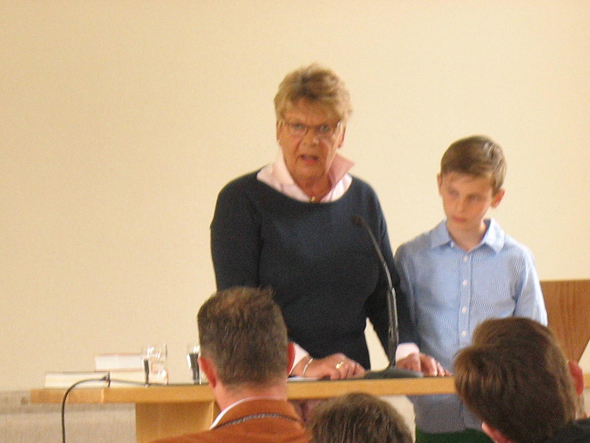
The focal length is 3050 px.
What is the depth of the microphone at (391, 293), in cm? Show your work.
Edges: (360, 216), (394, 368)
Actual span parallel to the image plane ≈ 40.1 cm
Span in pixels = √((394 - 360)² + (368 - 216)²) = 156 px
Distance = focal length × actual span / span in pixels = 3050 × 40.1 / 156 = 784.0 cm
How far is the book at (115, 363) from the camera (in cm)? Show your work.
Edges: (94, 362), (143, 362)
Actual span parallel to the image plane ≈ 12.9 cm
Span in pixels = 143 - 94 = 49 px
Distance = focal length × actual span / span in pixels = 3050 × 12.9 / 49 = 803.0 cm
